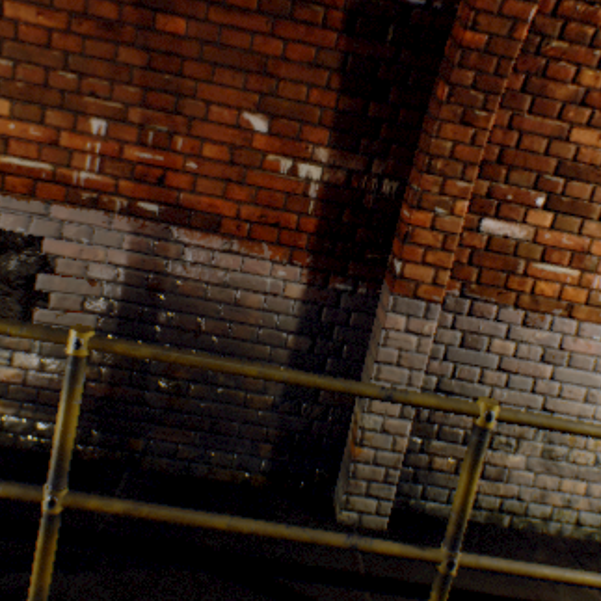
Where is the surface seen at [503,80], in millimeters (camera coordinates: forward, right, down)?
(2589, 926, -1005)

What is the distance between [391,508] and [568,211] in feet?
6.37

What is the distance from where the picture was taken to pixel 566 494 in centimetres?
360

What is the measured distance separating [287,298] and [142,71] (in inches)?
53.9

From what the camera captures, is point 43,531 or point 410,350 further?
point 410,350

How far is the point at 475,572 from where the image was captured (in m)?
3.19

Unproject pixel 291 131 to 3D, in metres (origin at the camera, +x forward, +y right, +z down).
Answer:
(2.93, -0.04, -0.86)

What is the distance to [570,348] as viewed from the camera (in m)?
3.35

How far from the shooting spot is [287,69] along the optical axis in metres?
2.80

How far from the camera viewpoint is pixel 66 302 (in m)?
3.16

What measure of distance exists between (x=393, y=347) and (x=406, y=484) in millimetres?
939

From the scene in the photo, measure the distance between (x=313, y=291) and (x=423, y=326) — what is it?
23.8 inches

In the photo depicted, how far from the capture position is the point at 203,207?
10.0 feet

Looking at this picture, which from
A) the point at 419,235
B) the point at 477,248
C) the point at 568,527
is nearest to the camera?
the point at 419,235

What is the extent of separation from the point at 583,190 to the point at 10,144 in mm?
2952

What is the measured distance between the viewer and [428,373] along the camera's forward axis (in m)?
3.36

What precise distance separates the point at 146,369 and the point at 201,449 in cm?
55

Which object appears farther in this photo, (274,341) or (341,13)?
(274,341)

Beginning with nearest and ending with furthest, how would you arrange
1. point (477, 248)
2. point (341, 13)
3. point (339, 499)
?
point (341, 13), point (477, 248), point (339, 499)

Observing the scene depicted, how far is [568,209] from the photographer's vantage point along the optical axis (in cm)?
309

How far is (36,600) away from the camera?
1.98 metres

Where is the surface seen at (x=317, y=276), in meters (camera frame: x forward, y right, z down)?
(3.19, 0.09, -0.14)

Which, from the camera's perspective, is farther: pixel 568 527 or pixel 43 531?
pixel 568 527
